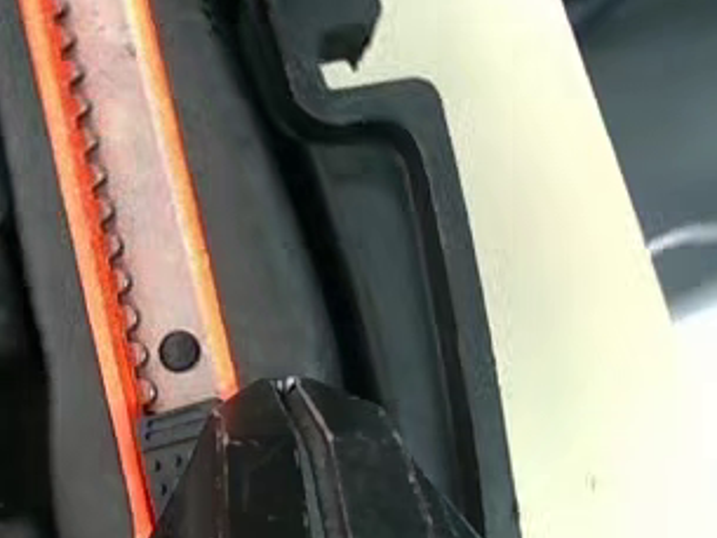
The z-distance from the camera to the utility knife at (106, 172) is 114 millimetres.
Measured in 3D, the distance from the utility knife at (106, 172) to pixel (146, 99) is 10 millimetres.
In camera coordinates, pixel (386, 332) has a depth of 110 millimetres.
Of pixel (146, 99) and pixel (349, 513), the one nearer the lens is pixel (349, 513).
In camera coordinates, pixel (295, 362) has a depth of 105 millimetres.
